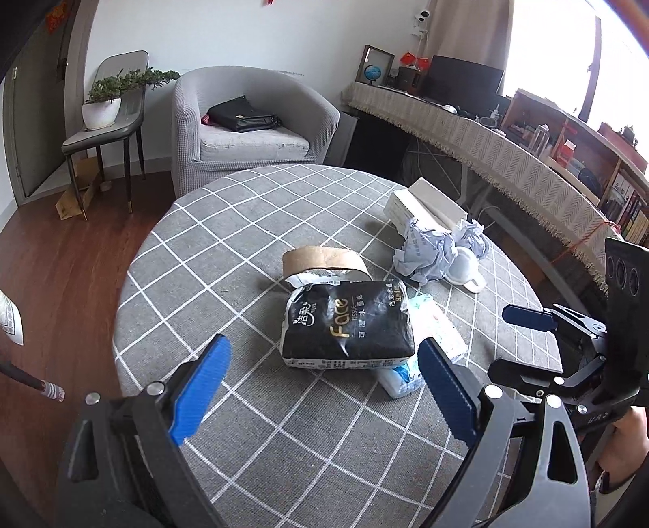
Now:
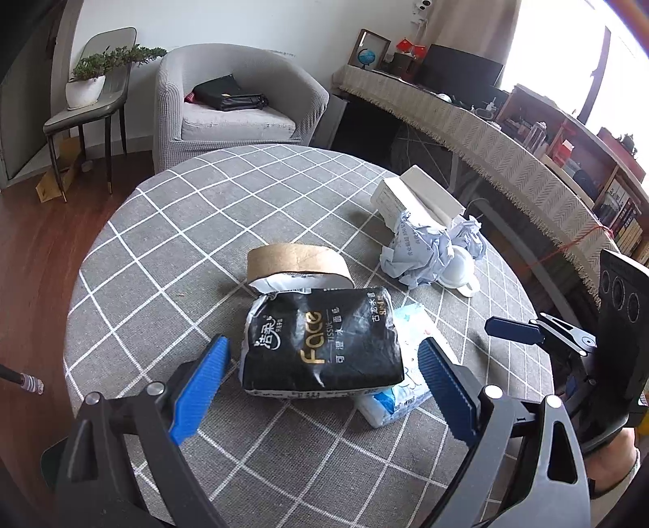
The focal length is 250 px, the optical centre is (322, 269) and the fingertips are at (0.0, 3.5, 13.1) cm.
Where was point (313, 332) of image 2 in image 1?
[341, 313]
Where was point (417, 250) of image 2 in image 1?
[424, 250]
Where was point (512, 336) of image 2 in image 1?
[527, 323]
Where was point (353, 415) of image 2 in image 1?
[375, 387]
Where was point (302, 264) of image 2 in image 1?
[329, 262]
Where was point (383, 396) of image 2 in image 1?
[400, 368]
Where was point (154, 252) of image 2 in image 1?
[198, 257]
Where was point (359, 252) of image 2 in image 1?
[375, 255]
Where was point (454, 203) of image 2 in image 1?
[457, 209]
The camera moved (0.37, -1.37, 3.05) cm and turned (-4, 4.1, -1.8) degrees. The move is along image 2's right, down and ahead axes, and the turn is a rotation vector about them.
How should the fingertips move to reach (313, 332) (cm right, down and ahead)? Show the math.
In image 1: (341, 313)
Lens distortion: small
Corrected for the turn = (341, 313) rotated by (4, -4.1, 1.8) degrees = (322, 295)
Shift in y = 295 - 332 = -37 px
Pixels from centre = 295 - 269 = 26 px
Depth = (focal length * move down - pixels from centre * move ahead) / shift = (250 * (-1.37) - 26 * 3.05) / (-37) = (-342.5 - 79.3) / (-37) = -421.8 / (-37) = 11.4 cm
Right of the camera = (x - centre x) * depth / focal length = (313 - 322) * 11.4 / 250 = -0.4 cm
Down from the camera = (y - centre y) * depth / focal length = (332 - 269) * 11.4 / 250 = 2.9 cm
From the fingertips = (right, down, depth) - fingertips = (-0.4, 2.9, 11.4) - (0.0, 3.5, 13.1) = (-0.4, -0.6, -1.7) cm
Would closing now pinch that exact spot? yes
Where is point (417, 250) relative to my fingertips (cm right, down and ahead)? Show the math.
In image 1: (424, 250)
Lens distortion: small
Corrected for the turn = (424, 250) rotated by (4, -4.1, 1.8) degrees = (405, 236)
Shift in y = 236 - 250 = -14 px
Pixels from centre = 236 - 269 = -33 px
Depth = (focal length * move down - pixels from centre * move ahead) / shift = (250 * (-1.37) - (-33) * 3.05) / (-14) = (-342.5 - (-100.65)) / (-14) = -241.85 / (-14) = 17.3 cm
Right of the camera: about 6.9 cm
Down from the camera: about -1.4 cm
From the fingertips = (right, down, depth) - fingertips = (6.9, -1.4, 17.3) - (0.0, 3.5, 13.1) = (6.9, -4.9, 4.2) cm
Would closing now pinch that exact spot? no
